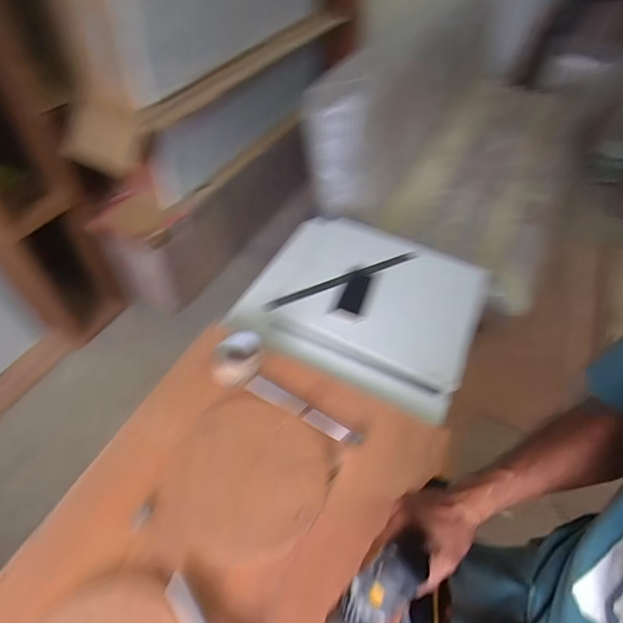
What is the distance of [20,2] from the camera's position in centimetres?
91.8

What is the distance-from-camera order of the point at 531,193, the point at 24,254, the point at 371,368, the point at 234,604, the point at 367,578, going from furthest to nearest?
the point at 531,193 > the point at 24,254 > the point at 371,368 > the point at 234,604 > the point at 367,578

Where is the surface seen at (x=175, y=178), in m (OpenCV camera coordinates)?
(-0.456, -0.445, 1.363)

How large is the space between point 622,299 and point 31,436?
2.14 m

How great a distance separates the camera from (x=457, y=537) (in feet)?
1.51

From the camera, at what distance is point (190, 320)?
1717 millimetres

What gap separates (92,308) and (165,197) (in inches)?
18.97

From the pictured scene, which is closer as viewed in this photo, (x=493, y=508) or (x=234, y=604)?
(x=493, y=508)

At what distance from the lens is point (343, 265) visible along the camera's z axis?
3.964 feet

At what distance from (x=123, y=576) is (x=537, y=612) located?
53.0cm

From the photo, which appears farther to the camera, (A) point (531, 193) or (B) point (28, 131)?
(A) point (531, 193)

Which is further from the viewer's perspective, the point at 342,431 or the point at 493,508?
the point at 342,431

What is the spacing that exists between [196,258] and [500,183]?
48.25 inches

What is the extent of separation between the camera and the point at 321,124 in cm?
112.5

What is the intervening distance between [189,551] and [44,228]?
3.628 ft

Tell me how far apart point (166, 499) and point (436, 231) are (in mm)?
1235

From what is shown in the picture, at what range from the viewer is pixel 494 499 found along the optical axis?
1.538 feet

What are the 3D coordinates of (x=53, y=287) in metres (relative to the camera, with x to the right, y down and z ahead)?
(-0.855, -0.080, 1.352)

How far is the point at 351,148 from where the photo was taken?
4.037 feet

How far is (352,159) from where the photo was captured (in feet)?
4.15

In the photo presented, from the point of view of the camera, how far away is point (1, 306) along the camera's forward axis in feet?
4.14

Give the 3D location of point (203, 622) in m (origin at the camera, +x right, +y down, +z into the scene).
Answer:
(-0.146, 0.419, 0.550)

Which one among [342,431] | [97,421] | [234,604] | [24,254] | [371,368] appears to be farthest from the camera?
[97,421]
